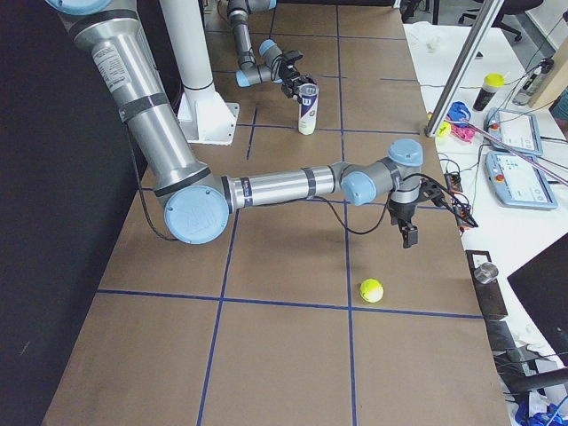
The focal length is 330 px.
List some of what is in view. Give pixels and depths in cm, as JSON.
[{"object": "tennis balls beside cloth", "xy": [445, 129], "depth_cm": 155.1}, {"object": "cup with yellow lid", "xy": [492, 82], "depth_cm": 156.1}, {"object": "small metal cylinder", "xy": [485, 273], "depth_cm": 108.1}, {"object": "black computer monitor", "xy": [541, 284], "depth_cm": 88.4}, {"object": "aluminium frame post", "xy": [484, 25], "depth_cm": 103.9}, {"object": "pink cloth", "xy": [467, 134], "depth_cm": 157.2}]
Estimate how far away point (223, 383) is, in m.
0.890
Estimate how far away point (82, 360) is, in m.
0.921
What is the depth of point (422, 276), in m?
1.065
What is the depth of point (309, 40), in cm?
189.0
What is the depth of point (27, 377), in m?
0.899
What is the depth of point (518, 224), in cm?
129.9
